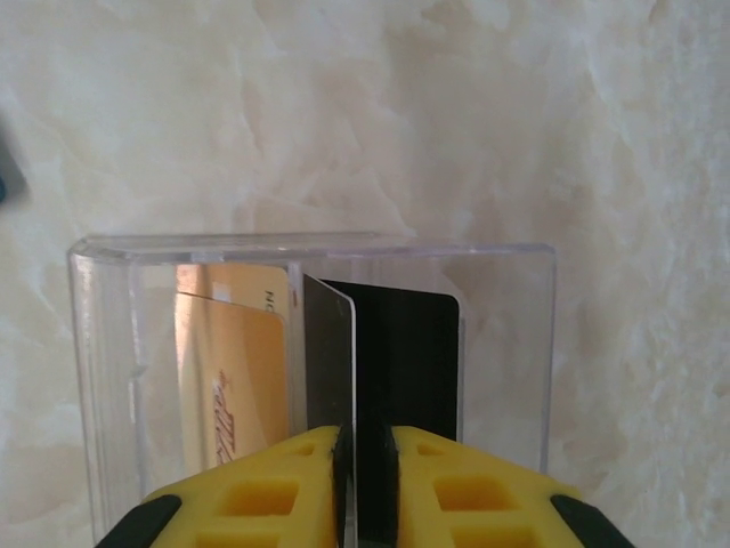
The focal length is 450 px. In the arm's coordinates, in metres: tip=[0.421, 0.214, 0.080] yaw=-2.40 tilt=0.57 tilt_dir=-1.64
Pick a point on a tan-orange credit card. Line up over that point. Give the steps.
Tan-orange credit card: at (234, 365)
Where the gripper would land: (368, 448)
Offset right in the picture ≈ -0.021 m
Offset up in the picture ≈ 0.011 m
Picture right, in the arm's axes = (cos(yaw), sin(yaw)) = (cos(-2.40), sin(-2.40)) = (-0.737, -0.675)
Picture up, in the arm's axes = (-sin(yaw), cos(yaw)) = (0.675, -0.737)
Move = offset right × picture right + offset up × picture up = -0.021 × (-0.737, -0.675) + 0.011 × (0.675, -0.737) = (0.023, 0.006) m
Target = tip + move = (0.421, 0.214) + (0.023, 0.006) = (0.444, 0.220) m
Distance to move = √(0.023² + 0.006²) = 0.024 m
Lined up to begin with (within 0.02 m)? 0.024 ≥ 0.02, so no
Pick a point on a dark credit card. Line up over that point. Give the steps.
Dark credit card: at (329, 354)
Where the gripper would land: (368, 448)
Offset right in the picture ≈ -0.005 m
Offset up in the picture ≈ 0.018 m
Picture right, in the arm's axes = (cos(yaw), sin(yaw)) = (cos(-2.40), sin(-2.40)) = (-0.737, -0.675)
Picture up, in the arm's axes = (-sin(yaw), cos(yaw)) = (0.675, -0.737)
Move = offset right × picture right + offset up × picture up = -0.005 × (-0.737, -0.675) + 0.018 × (0.675, -0.737) = (0.016, -0.010) m
Target = tip + move = (0.421, 0.214) + (0.016, -0.010) = (0.437, 0.204) m
Distance to move = √(0.016² + (-0.010)²) = 0.019 m
Lined up to begin with (within 0.02 m)? 0.019 < 0.02, so yes
